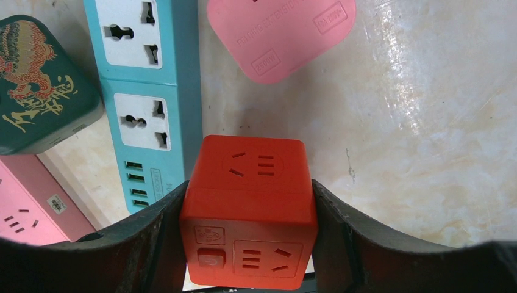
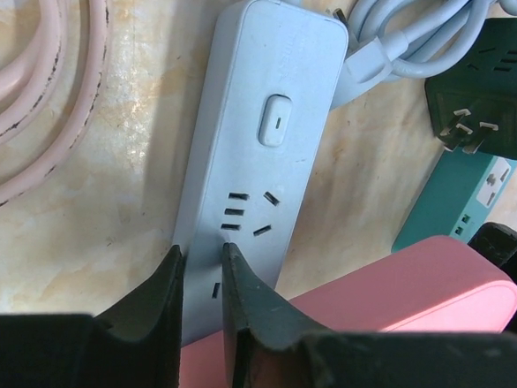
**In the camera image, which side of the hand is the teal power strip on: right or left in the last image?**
right

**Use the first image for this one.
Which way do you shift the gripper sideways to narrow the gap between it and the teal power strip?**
left

